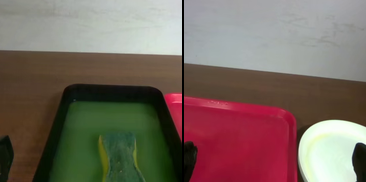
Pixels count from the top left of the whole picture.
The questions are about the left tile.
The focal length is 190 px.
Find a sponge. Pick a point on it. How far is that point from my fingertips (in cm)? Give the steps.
Where the fingertips would meet: at (105, 144), depth: about 9.5 cm
Sponge: at (118, 153), depth: about 25.4 cm
Forward = object depth - fingertip depth = 25.4 - 9.5 = 15.9 cm
Right of the fingertips: about 1.7 cm
Down from the fingertips: about 6.8 cm
Total distance = sqrt(forward^2 + right^2 + down^2) = sqrt(15.9^2 + 1.7^2 + 6.8^2) = 17.4 cm
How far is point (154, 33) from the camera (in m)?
0.600
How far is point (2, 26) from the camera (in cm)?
58.7
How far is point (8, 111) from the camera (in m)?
0.362
